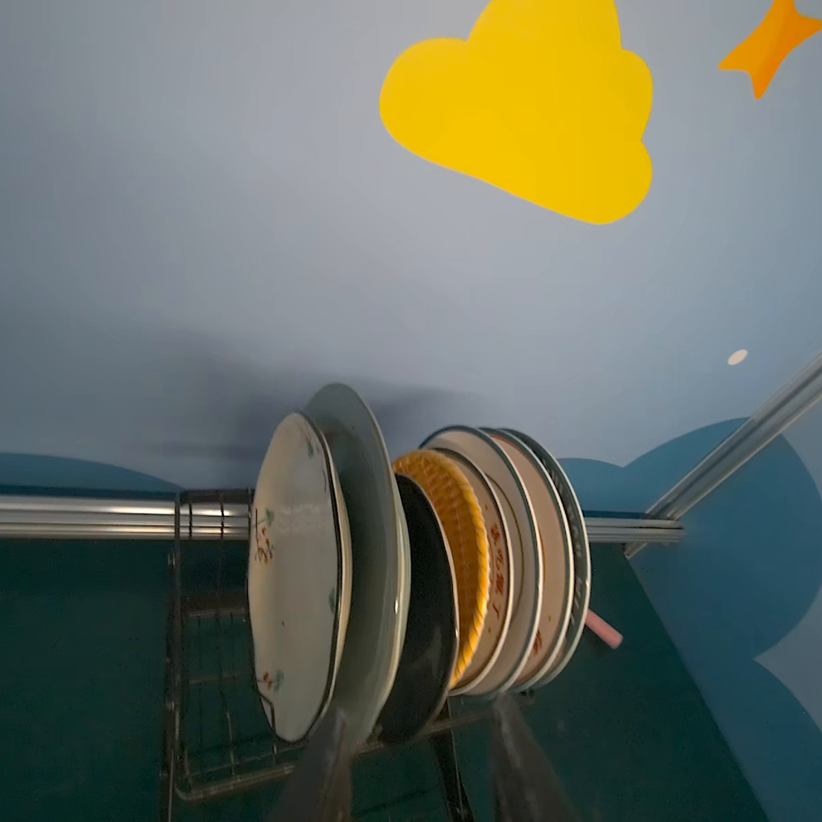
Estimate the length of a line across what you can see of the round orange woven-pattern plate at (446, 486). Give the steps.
True span ≈ 13.4 cm
Opposite edges: (427, 451), (478, 642)
Span in pixels = √((478 − 427)² + (642 − 451)²) = 198 px
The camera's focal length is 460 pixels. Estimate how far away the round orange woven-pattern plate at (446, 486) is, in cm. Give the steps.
Depth = focal length × true span ÷ span in pixels = 460 × 13.4 ÷ 198 = 31.1 cm
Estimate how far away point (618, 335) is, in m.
0.552
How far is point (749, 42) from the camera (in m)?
0.349
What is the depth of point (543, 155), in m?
0.374
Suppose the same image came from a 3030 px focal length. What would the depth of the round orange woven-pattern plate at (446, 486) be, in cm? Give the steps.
Depth = focal length × true span ÷ span in pixels = 3030 × 13.4 ÷ 198 = 205.1 cm
